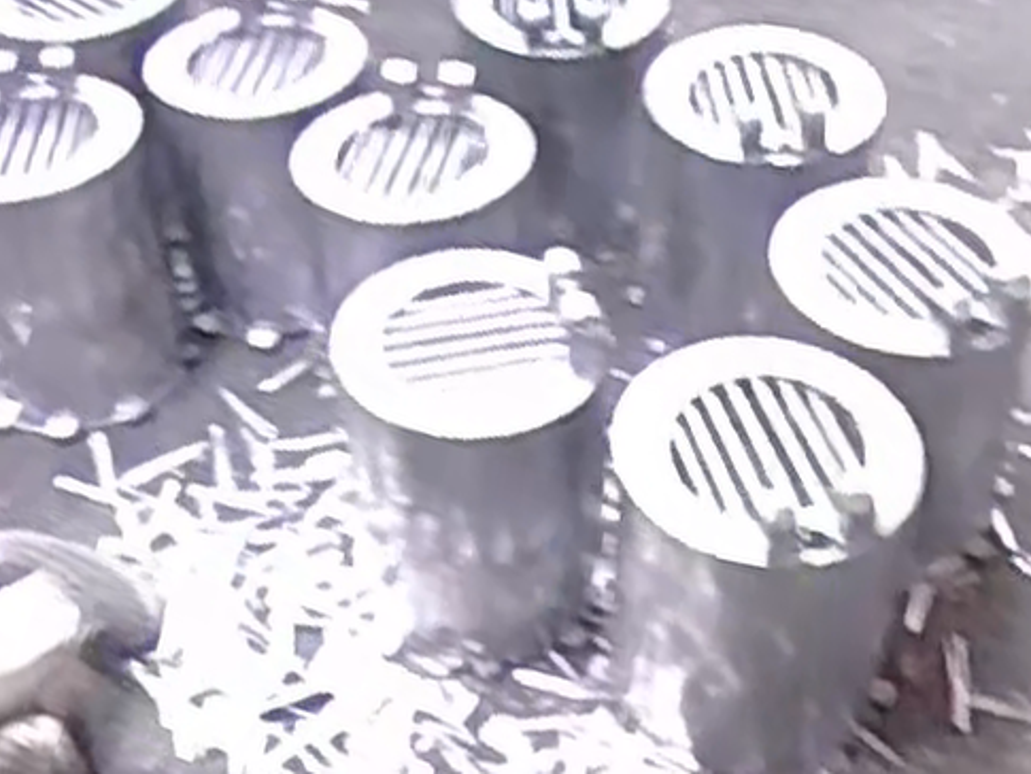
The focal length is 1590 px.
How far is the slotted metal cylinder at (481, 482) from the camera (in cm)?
53.4
